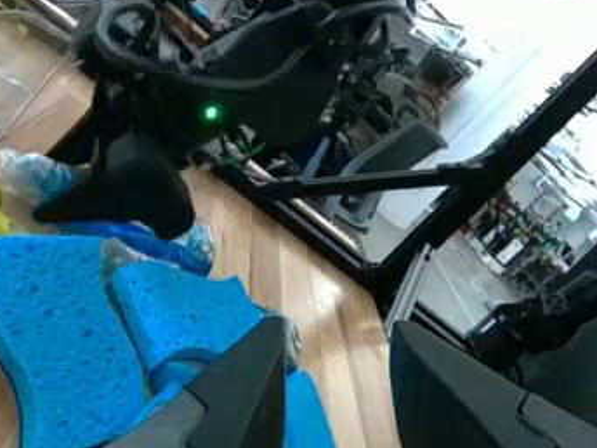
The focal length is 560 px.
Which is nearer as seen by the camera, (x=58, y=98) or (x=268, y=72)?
(x=268, y=72)

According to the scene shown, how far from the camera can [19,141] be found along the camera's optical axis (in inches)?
20.22

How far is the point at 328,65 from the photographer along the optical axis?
319mm

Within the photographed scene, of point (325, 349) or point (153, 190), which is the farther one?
point (325, 349)

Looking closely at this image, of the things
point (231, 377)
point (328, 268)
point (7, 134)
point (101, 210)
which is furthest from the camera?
point (328, 268)

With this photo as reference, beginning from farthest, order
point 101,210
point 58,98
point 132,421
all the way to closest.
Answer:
point 58,98 → point 101,210 → point 132,421

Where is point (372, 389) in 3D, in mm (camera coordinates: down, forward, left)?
(184, 614, -81)

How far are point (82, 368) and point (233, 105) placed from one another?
6.21 inches

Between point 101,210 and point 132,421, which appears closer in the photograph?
point 132,421

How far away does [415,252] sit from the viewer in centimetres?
85.7

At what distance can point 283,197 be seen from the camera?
2.782 feet

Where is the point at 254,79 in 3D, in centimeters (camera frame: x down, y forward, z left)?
(-7.9, 31.3, 2.5)

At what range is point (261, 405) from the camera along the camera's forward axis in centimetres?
7.1

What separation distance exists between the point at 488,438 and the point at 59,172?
34.4 centimetres

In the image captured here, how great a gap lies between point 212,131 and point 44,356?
14.8 cm

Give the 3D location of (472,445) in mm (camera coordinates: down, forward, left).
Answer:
(28, 69, -22)

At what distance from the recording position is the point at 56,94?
65.4cm

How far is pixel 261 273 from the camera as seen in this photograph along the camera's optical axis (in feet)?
2.124

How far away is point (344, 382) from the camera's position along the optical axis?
1.887ft

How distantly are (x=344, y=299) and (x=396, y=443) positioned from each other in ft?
0.875

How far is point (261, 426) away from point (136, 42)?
1.006 ft

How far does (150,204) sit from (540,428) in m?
0.301

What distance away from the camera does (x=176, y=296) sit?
339 mm
